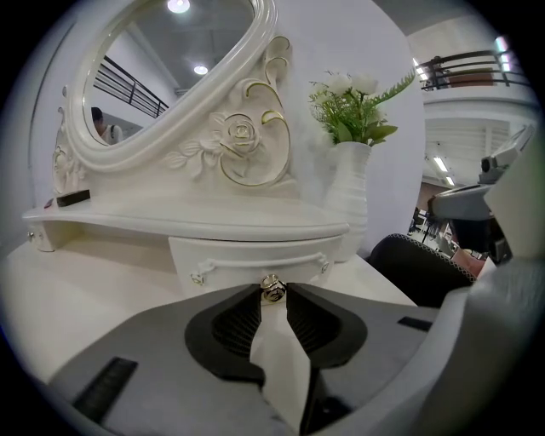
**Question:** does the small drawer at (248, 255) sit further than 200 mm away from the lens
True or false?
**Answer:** False

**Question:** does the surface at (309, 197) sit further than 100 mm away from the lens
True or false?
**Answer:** True

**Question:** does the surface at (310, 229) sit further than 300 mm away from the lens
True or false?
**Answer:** False

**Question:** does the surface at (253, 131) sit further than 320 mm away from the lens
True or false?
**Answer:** False

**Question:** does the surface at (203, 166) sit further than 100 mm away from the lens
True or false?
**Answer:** True

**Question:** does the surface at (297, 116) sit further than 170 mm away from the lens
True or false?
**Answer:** True

